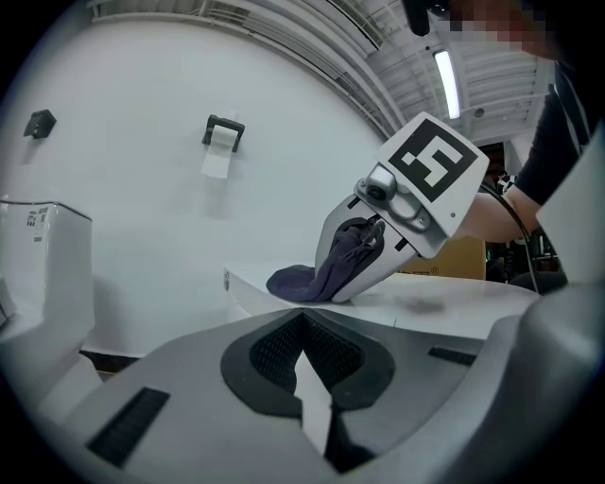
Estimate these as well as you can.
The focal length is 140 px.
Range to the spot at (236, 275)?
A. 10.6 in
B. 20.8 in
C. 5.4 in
A. 10.6 in
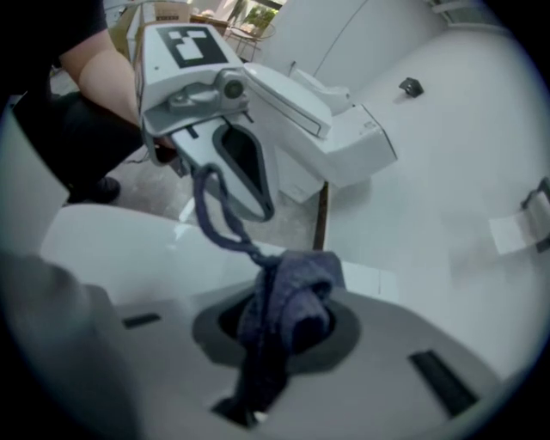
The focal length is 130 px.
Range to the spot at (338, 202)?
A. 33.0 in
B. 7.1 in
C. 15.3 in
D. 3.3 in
A. 33.0 in
